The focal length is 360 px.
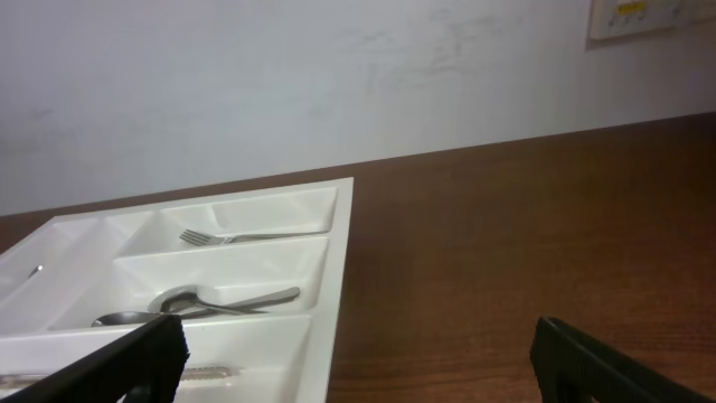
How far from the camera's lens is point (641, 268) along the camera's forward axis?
32.0cm

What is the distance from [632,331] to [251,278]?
1.120ft

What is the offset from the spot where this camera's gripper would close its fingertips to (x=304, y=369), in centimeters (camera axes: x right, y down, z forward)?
(-3.1, 7.3, 13.4)

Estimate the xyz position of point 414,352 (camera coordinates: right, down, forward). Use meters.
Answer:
(0.047, 0.119, 0.285)

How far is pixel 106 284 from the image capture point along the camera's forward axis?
387mm

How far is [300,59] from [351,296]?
389 millimetres

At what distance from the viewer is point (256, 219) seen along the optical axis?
481 mm

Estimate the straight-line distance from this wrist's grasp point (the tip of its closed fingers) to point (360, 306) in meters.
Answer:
0.250

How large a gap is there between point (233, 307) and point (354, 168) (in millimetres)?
332

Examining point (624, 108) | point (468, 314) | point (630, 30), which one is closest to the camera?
point (468, 314)

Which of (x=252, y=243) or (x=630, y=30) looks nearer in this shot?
(x=252, y=243)

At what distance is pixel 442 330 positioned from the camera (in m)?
0.298

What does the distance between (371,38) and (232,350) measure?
46.9 cm

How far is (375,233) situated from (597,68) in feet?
1.469

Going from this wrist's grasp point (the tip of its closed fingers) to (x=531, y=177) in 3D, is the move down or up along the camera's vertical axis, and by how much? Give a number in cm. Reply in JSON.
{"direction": "up", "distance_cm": 6.6}

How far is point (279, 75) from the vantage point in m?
0.579

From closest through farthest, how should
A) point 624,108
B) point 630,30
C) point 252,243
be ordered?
point 252,243
point 630,30
point 624,108

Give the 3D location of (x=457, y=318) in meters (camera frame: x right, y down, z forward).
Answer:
(0.086, 0.100, 0.306)

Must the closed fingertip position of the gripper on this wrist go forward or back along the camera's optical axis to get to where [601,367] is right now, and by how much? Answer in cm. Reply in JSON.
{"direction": "back", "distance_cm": 2.6}

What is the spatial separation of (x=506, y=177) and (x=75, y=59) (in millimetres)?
685

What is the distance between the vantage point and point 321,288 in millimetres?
297

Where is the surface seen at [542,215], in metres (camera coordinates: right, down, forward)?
(0.214, 0.018, 0.412)

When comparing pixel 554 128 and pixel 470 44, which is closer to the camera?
pixel 470 44

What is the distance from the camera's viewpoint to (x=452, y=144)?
627 mm

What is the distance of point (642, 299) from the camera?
291 millimetres

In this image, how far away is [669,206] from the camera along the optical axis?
1.268 feet

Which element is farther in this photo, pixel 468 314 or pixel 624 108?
pixel 624 108
